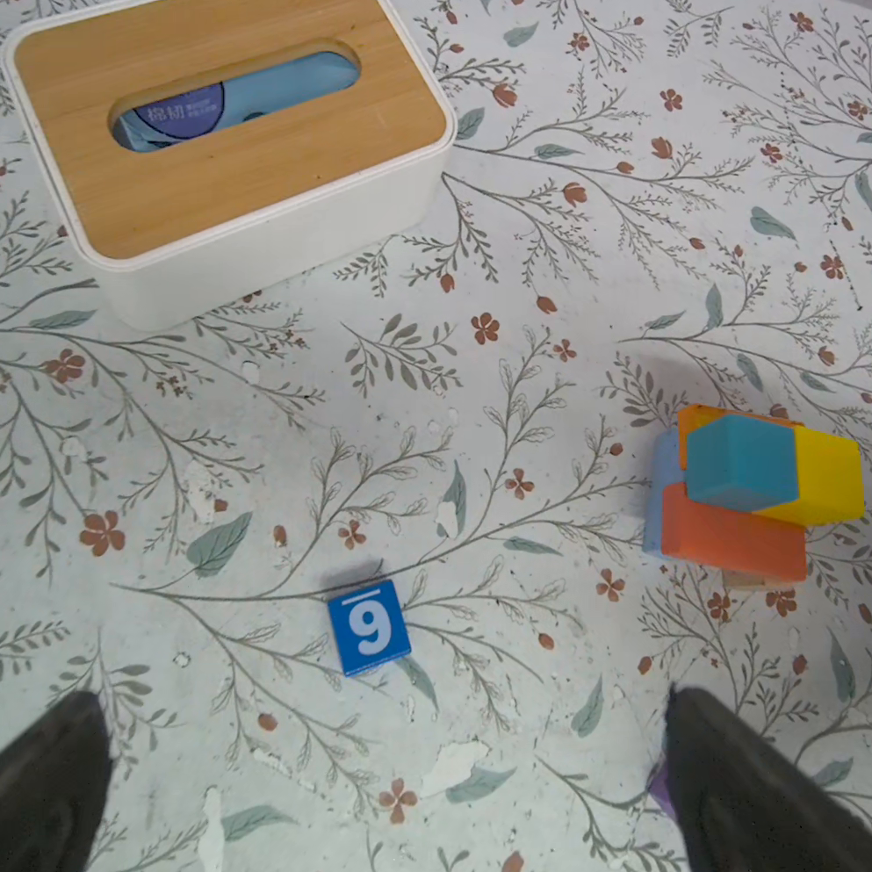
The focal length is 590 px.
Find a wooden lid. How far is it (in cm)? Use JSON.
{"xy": [100, 65], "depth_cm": 26.0}
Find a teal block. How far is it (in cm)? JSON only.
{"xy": [744, 464], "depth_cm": 23.6}
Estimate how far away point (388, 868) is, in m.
0.239
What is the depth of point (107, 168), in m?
0.246
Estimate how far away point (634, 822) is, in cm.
25.9
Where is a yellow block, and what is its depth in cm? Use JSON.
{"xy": [825, 456], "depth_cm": 24.3}
